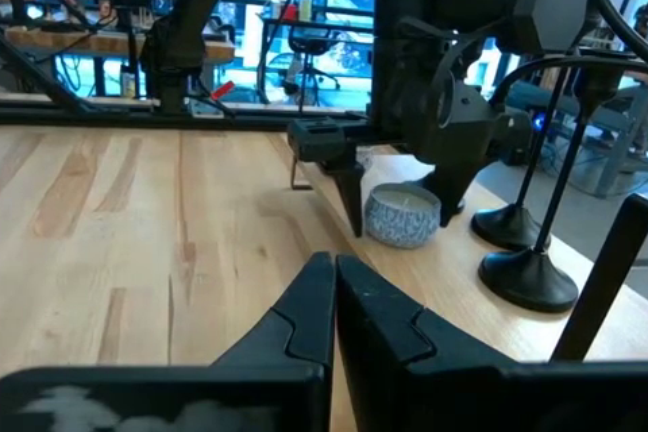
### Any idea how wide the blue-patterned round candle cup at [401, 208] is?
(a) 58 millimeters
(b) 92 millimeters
a

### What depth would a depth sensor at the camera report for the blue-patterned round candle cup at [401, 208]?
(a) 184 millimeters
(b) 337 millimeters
b

